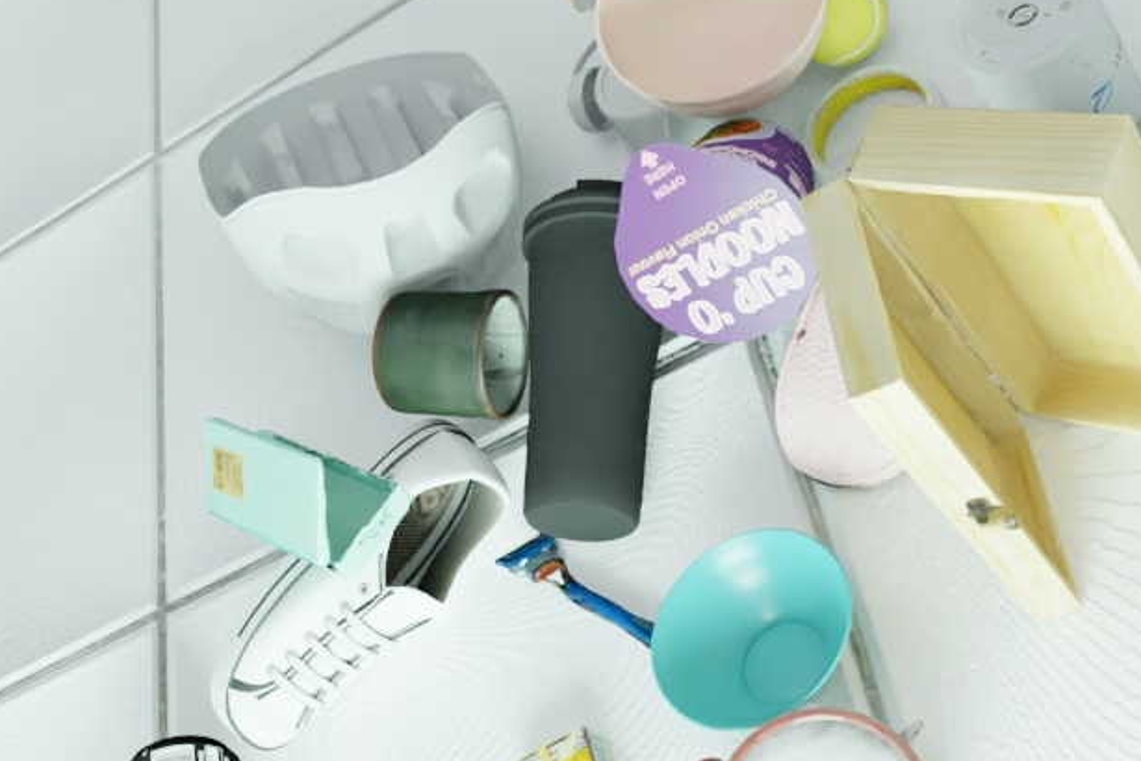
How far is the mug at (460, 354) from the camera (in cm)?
113.2
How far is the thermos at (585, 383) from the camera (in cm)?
109.2
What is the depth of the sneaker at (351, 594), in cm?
109.3
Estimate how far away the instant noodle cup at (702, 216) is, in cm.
105.9
